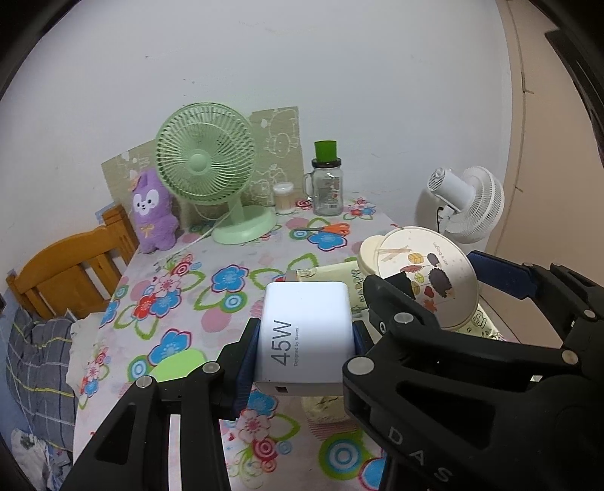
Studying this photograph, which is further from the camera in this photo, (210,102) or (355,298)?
(210,102)

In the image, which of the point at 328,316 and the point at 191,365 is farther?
the point at 191,365

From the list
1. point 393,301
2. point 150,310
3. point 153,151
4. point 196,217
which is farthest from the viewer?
point 196,217

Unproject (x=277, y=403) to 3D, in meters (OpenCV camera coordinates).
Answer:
(-0.032, 0.163, 0.237)

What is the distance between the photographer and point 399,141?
645mm

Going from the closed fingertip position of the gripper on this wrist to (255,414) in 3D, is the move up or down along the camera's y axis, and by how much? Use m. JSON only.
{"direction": "down", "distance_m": 0.140}

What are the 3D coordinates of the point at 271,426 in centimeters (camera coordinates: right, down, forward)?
(-3.7, 18.3, 21.3)

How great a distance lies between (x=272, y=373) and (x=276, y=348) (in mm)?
12

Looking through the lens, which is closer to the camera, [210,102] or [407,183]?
[210,102]

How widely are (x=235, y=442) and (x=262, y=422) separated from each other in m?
0.042

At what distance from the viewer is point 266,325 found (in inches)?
4.15

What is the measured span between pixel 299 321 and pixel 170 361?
0.284 metres

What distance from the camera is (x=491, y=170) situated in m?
0.798

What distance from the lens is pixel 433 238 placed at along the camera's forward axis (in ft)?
0.448

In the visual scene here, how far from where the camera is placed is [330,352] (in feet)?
0.312

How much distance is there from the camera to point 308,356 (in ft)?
0.309

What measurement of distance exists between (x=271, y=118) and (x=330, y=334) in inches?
23.94

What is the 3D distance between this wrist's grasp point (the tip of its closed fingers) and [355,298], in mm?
165

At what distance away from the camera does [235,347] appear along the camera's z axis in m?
0.088

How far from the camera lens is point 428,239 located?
0.136 meters

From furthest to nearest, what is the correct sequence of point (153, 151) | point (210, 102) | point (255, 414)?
point (153, 151)
point (210, 102)
point (255, 414)

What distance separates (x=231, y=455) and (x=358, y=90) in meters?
0.825

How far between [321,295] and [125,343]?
401mm

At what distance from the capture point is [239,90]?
458mm

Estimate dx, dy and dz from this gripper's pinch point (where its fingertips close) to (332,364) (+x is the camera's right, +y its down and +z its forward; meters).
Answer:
(0.012, 0.008, -0.039)

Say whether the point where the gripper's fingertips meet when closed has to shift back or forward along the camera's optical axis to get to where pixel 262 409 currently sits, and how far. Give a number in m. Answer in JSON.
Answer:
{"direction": "forward", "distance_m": 0.100}

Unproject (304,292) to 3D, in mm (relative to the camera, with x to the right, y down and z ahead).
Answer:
(0, 14, 118)
